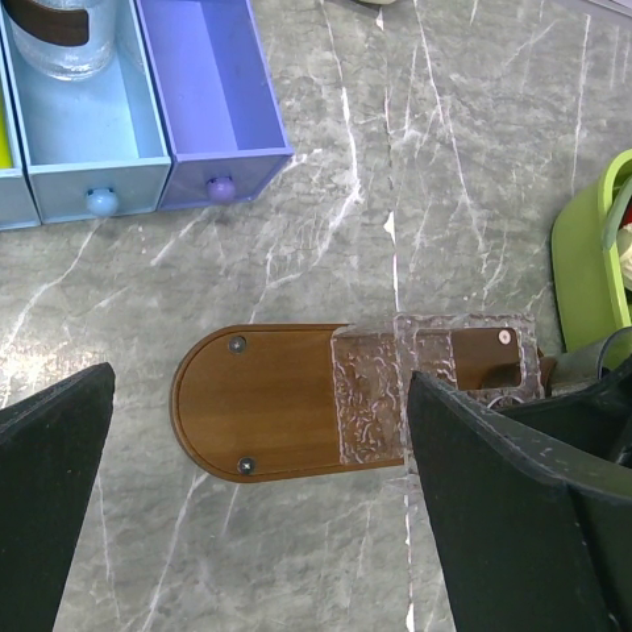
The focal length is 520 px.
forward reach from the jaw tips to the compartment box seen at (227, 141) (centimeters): 26.3
